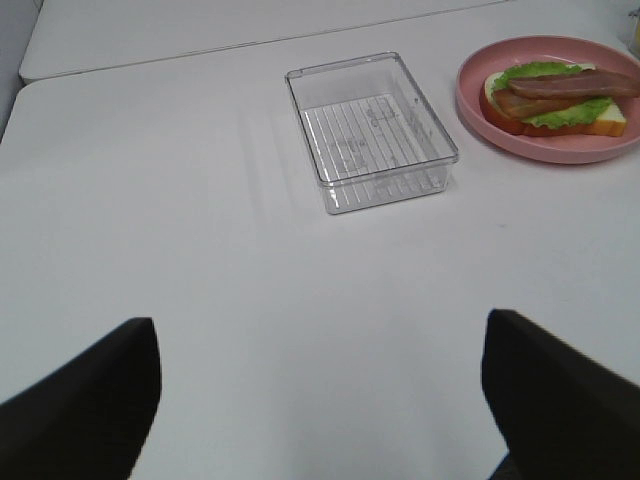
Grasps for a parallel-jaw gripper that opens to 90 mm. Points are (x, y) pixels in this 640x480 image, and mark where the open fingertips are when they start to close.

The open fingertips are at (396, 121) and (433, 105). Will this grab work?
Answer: Yes

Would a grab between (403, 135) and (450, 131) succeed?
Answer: Yes

